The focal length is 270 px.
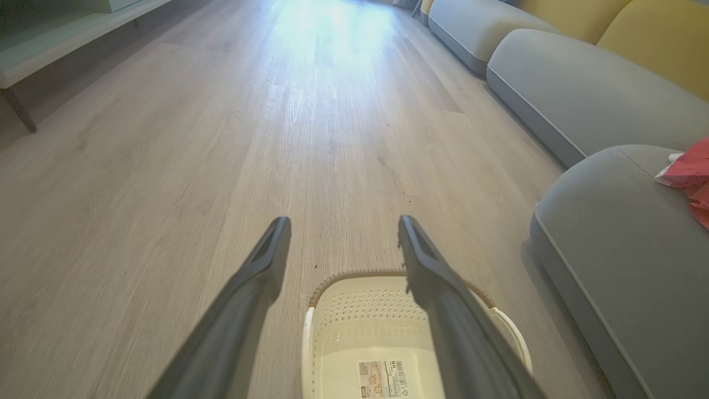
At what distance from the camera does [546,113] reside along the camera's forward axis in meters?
1.16

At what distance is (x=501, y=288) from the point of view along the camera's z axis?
0.64 metres

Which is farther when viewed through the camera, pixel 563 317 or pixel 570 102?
pixel 570 102

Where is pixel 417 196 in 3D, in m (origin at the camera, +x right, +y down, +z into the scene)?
(0.200, 0.018, 0.821)

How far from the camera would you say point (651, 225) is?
1.398 feet

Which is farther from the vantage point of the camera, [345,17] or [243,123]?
[345,17]

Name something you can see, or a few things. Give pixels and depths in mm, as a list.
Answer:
- basket (381,338): 493 mm

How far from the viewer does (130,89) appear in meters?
0.97

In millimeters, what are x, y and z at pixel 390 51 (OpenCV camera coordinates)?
(267, -956, 1852)

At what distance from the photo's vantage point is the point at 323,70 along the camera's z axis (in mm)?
1406

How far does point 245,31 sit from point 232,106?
92.9cm

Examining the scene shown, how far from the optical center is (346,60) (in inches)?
62.07

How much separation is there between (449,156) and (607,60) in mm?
861

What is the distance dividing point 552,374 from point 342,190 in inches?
24.56

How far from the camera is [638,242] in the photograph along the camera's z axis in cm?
43.8

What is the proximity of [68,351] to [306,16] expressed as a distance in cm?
239.1

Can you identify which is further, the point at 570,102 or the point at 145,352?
the point at 570,102

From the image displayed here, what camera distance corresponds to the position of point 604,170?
0.52m
